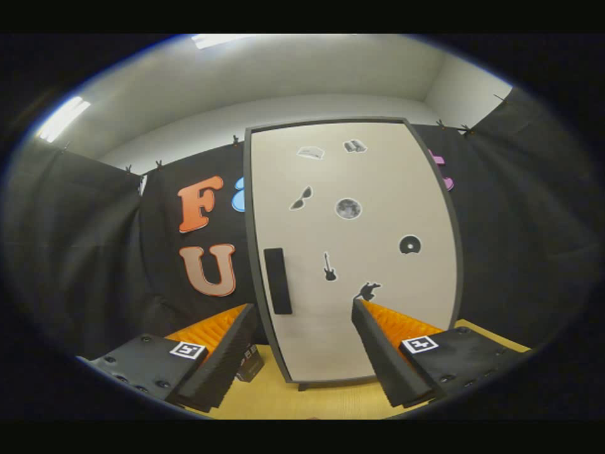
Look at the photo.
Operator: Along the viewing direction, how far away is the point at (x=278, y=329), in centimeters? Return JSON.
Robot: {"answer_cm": 34.0}
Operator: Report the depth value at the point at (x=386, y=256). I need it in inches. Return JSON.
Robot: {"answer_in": 13.4}
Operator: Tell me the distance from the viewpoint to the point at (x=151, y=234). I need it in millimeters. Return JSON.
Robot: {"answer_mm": 922}
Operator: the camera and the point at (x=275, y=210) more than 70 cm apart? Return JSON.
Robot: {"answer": false}
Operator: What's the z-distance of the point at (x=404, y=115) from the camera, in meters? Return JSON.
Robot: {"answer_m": 1.728}
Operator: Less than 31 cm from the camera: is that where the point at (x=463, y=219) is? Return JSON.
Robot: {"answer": false}
